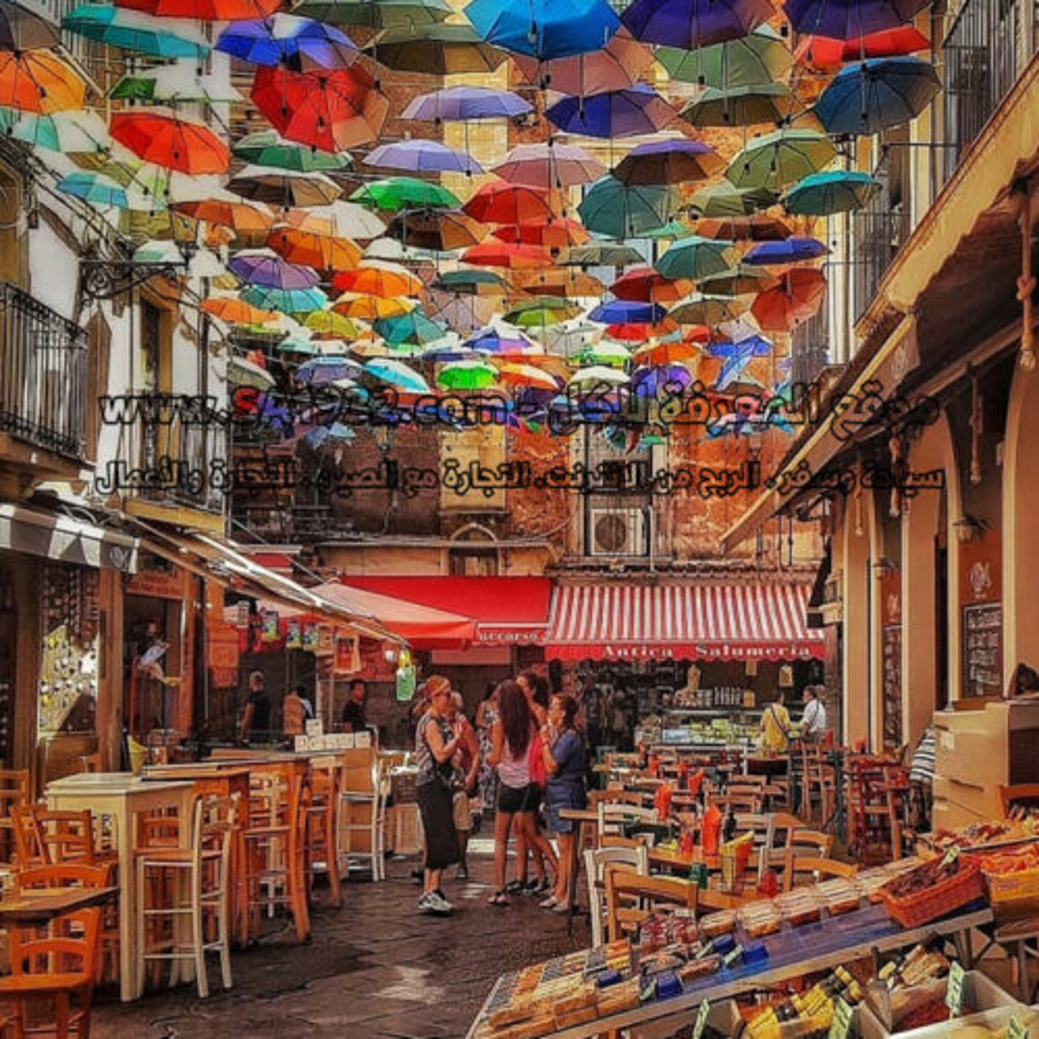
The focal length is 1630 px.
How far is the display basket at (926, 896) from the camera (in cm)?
452.7
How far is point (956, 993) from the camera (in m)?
4.031
